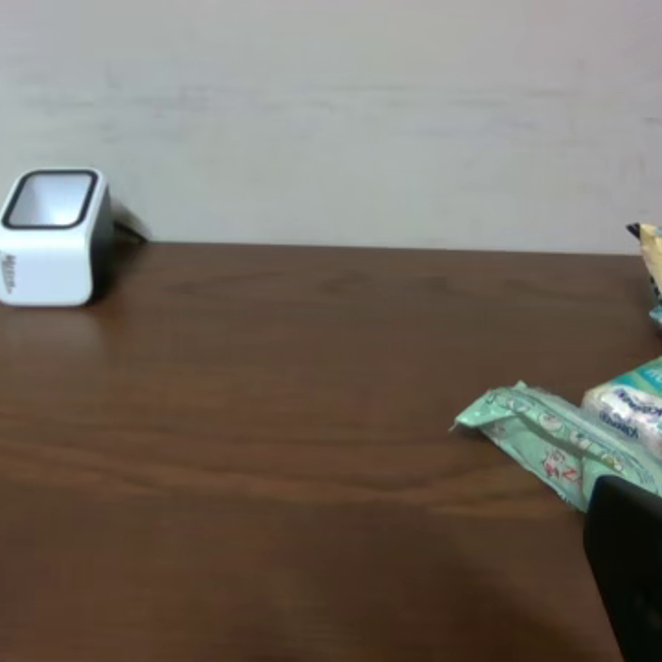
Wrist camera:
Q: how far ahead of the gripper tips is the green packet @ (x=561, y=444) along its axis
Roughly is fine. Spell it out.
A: eighteen centimetres
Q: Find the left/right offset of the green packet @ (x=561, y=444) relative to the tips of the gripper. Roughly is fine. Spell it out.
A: right fifteen centimetres
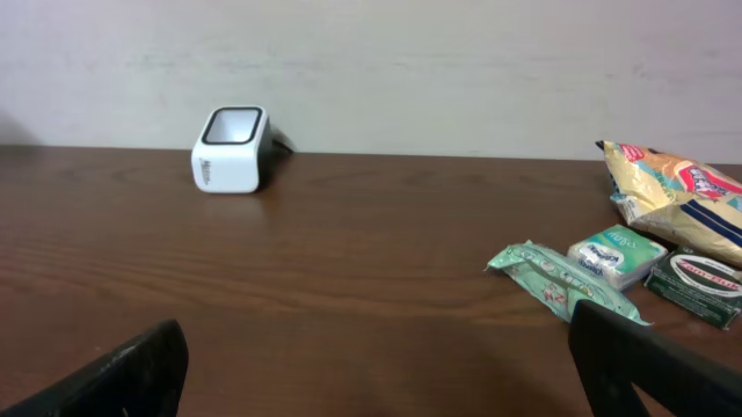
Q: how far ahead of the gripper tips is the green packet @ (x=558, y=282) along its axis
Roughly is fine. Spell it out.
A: eighteen centimetres
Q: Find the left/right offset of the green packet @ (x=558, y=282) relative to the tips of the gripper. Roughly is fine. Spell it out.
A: right fifteen centimetres
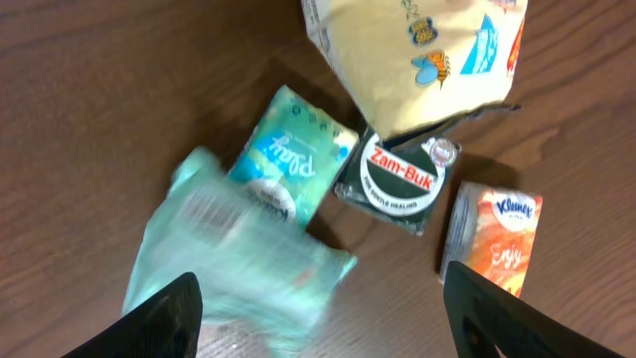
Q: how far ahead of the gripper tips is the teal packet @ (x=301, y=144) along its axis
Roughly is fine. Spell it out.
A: nine centimetres
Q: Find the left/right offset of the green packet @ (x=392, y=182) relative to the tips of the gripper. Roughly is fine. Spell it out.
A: right five centimetres
